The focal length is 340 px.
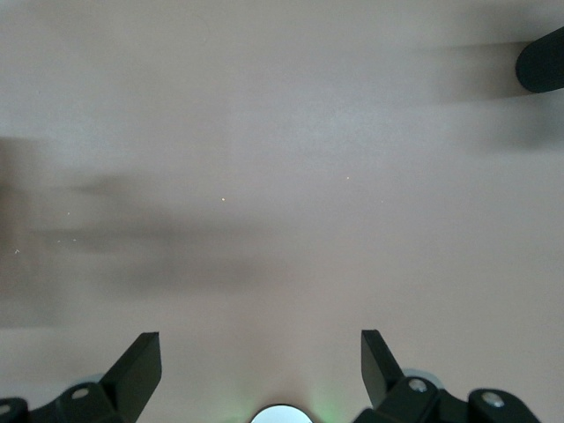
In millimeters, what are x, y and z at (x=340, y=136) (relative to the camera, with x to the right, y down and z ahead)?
(109, -148, 656)

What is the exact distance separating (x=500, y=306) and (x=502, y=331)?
5.8 cm

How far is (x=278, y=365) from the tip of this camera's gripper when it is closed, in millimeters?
622

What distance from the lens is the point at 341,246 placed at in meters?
0.69

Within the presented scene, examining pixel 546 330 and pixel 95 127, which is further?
pixel 546 330

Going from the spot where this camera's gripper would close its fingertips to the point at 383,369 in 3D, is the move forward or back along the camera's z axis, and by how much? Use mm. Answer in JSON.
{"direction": "back", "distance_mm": 47}

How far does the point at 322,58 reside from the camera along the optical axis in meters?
0.64

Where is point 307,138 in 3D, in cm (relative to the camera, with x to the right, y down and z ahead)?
(4.4, -14.3, 65.7)

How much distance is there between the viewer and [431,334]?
0.71 m

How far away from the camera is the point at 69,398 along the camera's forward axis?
101 mm

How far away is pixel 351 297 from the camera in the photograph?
702mm

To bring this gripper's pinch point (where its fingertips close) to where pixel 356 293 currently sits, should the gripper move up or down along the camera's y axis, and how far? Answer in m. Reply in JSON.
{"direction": "down", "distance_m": 0.105}

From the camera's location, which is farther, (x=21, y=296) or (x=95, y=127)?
(x=21, y=296)

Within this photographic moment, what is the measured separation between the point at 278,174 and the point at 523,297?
22.26 inches

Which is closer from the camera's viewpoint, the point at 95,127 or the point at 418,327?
the point at 95,127

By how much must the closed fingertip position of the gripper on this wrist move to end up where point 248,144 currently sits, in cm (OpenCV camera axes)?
(-5.7, -19.3, 49.6)

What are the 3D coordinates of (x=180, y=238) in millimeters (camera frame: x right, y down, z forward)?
(-209, 51, 687)

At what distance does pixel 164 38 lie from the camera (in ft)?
2.07

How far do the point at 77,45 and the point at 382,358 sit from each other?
75.8cm

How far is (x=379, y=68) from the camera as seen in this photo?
637mm

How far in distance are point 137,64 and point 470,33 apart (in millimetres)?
623

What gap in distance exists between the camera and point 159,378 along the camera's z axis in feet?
0.50

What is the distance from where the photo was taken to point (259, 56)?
0.64 metres

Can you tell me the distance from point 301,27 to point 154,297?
60.5cm

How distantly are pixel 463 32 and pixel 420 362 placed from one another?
66.3 cm
